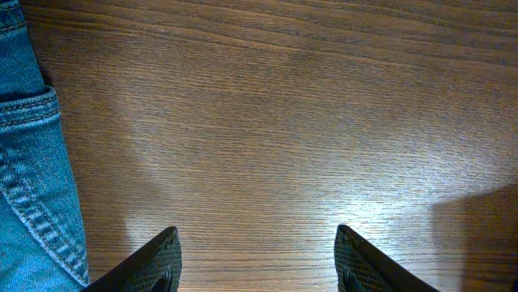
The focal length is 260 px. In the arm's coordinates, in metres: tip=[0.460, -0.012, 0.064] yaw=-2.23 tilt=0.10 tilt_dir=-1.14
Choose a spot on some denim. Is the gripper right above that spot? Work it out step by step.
Denim: pixel (44, 264)
Spot straight below the gripper: (253, 158)
Error right in the image ~ -0.118 m
Error up in the image ~ -0.050 m
Image right, in the arm's axes = (cos(yaw), sin(yaw)) = (cos(-2.23), sin(-2.23)) = (-0.612, -0.790)
Image up, in the arm's axes = (-sin(yaw), cos(yaw)) = (0.790, -0.612)
Move = error right * image right + error up * image up = -0.118 * (-0.612, -0.790) + (-0.050) * (0.790, -0.612) = (0.033, 0.124) m
New position = tip + move = (0.460, -0.012) + (0.033, 0.124) = (0.493, 0.112) m
Length of the move = sqrt(0.033**2 + 0.124**2) = 0.128 m
Lined up (within 0.02 m)? 0.128 >= 0.02, so no
